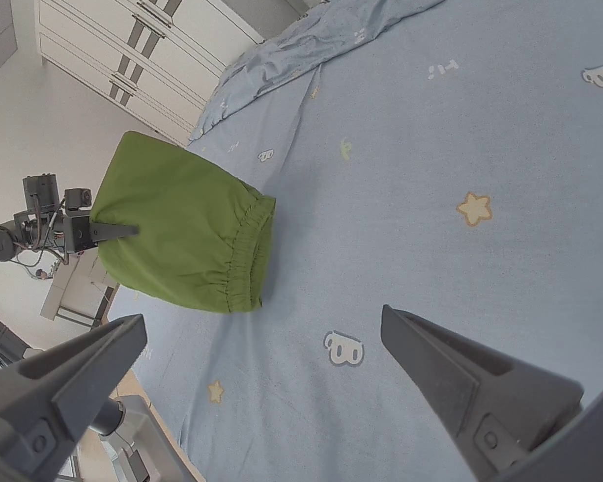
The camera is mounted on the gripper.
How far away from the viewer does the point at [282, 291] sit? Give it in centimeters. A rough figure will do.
roughly 37cm
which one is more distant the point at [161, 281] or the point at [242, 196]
the point at [242, 196]
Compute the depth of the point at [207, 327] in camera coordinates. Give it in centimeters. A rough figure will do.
roughly 45cm
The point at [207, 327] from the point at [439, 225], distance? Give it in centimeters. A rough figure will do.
roughly 41cm
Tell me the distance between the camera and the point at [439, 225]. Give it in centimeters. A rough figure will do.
roughly 26cm
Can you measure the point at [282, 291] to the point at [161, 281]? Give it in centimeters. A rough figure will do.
roughly 17cm
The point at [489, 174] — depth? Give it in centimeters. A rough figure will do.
roughly 24cm
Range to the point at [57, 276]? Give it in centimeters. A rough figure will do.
roughly 230cm
